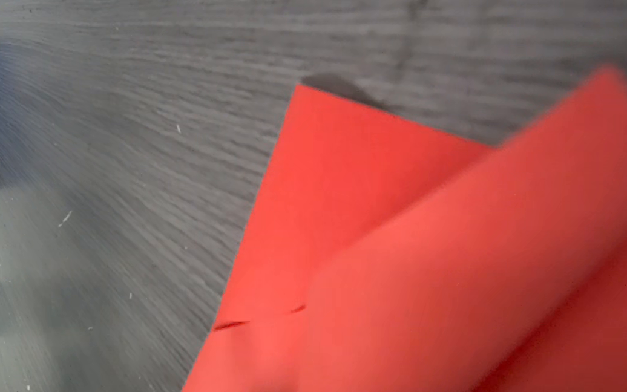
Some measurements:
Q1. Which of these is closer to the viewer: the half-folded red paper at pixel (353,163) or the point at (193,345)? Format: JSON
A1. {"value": "half-folded red paper at pixel (353,163)"}

